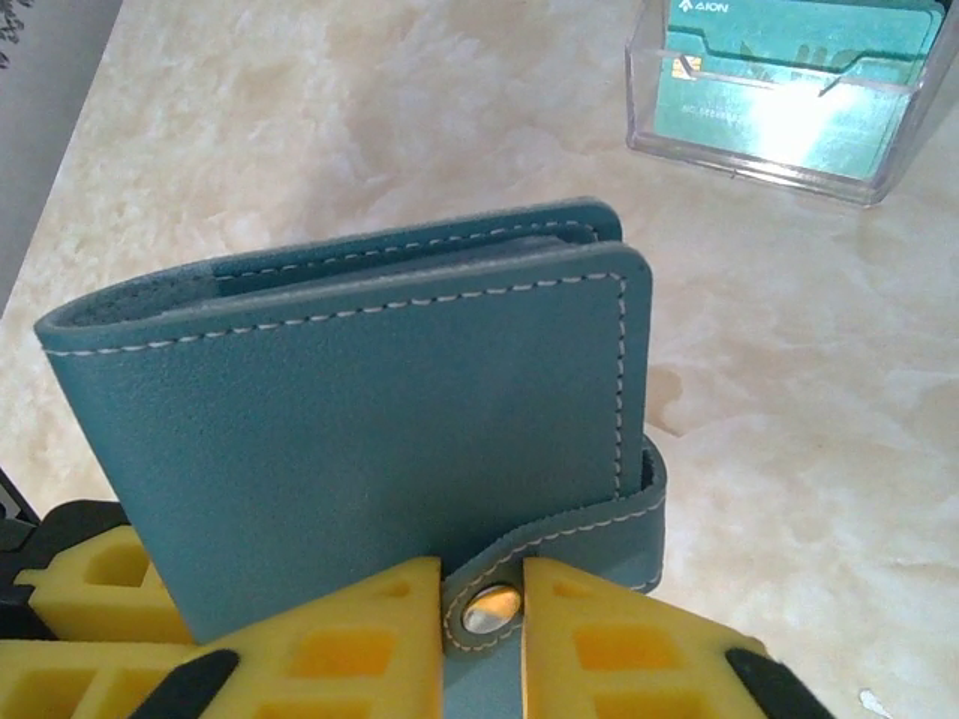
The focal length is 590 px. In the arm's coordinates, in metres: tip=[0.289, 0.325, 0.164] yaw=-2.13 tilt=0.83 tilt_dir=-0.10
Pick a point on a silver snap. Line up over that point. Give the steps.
Silver snap: at (492, 607)
Going straight down, the gripper lands at: (483, 588)
Gap right in the image ≈ 0.005 m
Gap up in the image ≈ -0.002 m
Image right, in the arm's axes = (cos(yaw), sin(yaw)) = (cos(-2.13), sin(-2.13)) = (-0.531, -0.848)
Image up, in the arm's axes = (-sin(yaw), cos(yaw)) = (0.848, -0.531)
Move = gap right × image right + gap up × image up = 0.005 × (-0.531, -0.848) + (-0.002) × (0.848, -0.531) = (-0.004, -0.003) m
Goal = tip + move = (0.289, 0.325) + (-0.004, -0.003) = (0.285, 0.322) m
Length of the move = √((-0.004)² + (-0.003)²) = 0.005 m
Lined up to begin with (within 0.02 m)? 0.005 < 0.02, so yes
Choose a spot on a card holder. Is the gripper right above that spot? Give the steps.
Card holder: at (360, 435)
Going straight down, the gripper lands at: (483, 588)
Gap right in the image ≈ -0.002 m
Gap up in the image ≈ 0.021 m
Image right, in the arm's axes = (cos(yaw), sin(yaw)) = (cos(-2.13), sin(-2.13)) = (-0.531, -0.848)
Image up, in the arm's axes = (-sin(yaw), cos(yaw)) = (0.848, -0.531)
Move = gap right × image right + gap up × image up = -0.002 × (-0.531, -0.848) + 0.021 × (0.848, -0.531) = (0.019, -0.009) m
Goal = tip + move = (0.289, 0.325) + (0.019, -0.009) = (0.308, 0.316) m
Length of the move = √(0.019² + (-0.009)²) = 0.021 m
Lined up (within 0.02 m)? 0.021 ≥ 0.02, so no
